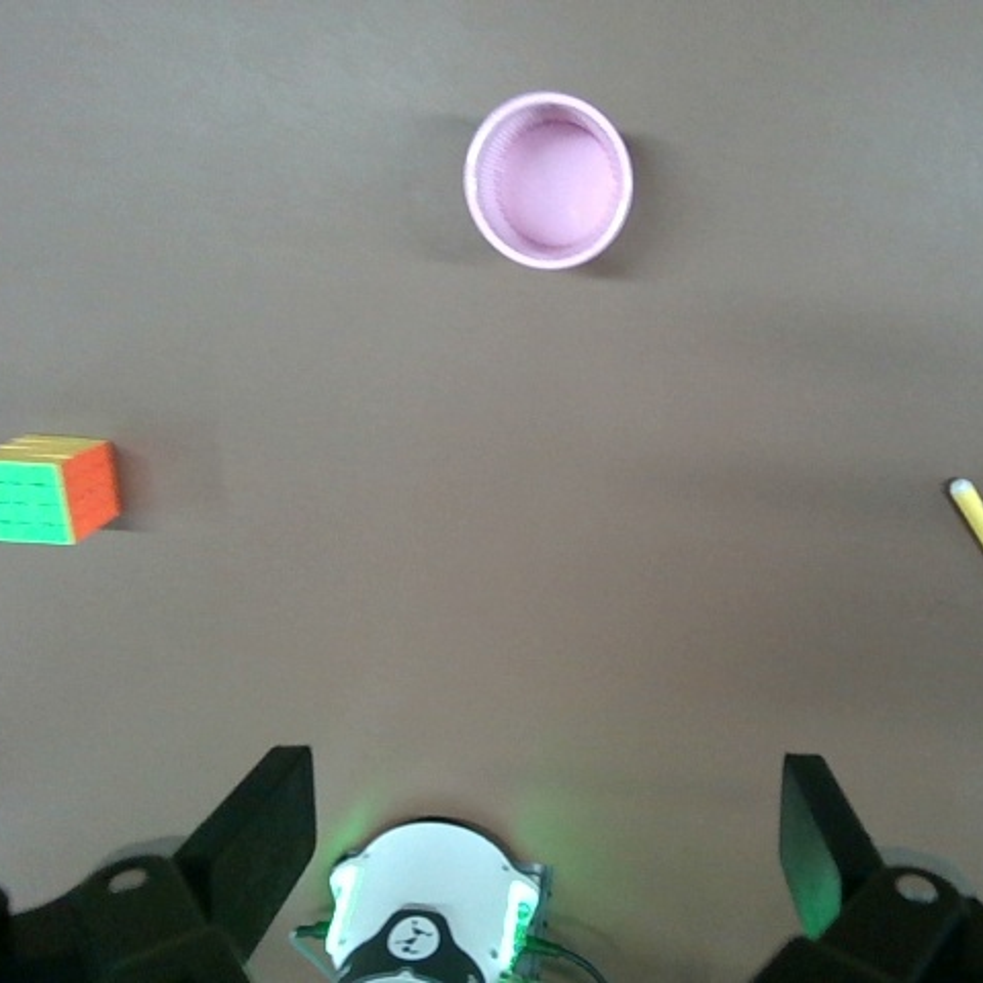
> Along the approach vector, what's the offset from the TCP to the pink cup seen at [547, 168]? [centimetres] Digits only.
36.0
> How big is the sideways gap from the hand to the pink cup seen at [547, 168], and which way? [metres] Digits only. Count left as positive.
0.022
